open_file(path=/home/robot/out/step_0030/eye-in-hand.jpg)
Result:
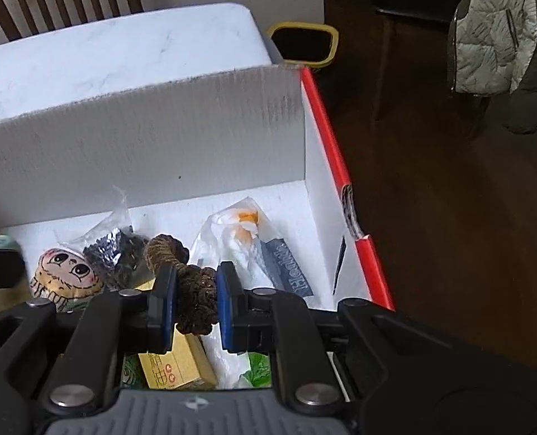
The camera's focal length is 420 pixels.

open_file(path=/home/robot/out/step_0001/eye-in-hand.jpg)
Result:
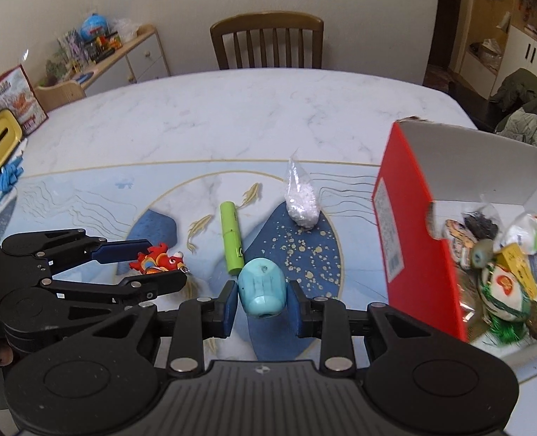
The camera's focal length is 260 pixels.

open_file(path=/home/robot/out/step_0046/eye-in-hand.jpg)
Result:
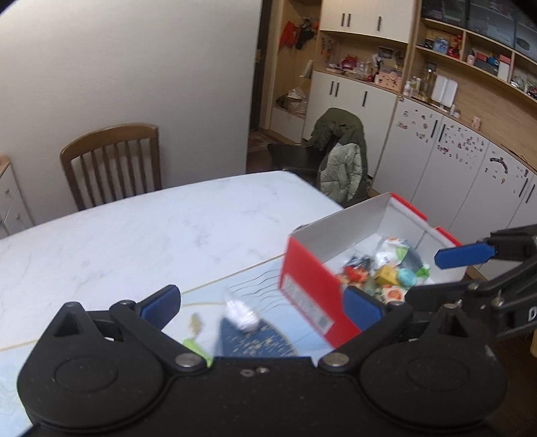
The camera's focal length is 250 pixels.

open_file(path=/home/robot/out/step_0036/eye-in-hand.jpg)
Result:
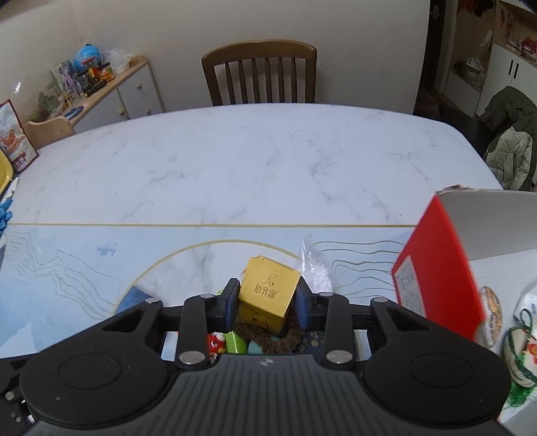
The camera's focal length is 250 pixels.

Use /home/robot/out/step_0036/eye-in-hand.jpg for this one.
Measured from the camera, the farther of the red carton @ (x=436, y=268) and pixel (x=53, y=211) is pixel (x=53, y=211).
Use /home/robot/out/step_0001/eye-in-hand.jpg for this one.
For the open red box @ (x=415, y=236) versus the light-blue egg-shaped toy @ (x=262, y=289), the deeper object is the open red box.
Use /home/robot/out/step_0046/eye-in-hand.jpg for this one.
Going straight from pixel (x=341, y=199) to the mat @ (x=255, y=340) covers 132.8cm.
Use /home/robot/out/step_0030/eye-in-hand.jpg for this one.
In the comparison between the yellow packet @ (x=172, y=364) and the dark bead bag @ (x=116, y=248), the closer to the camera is the yellow packet.
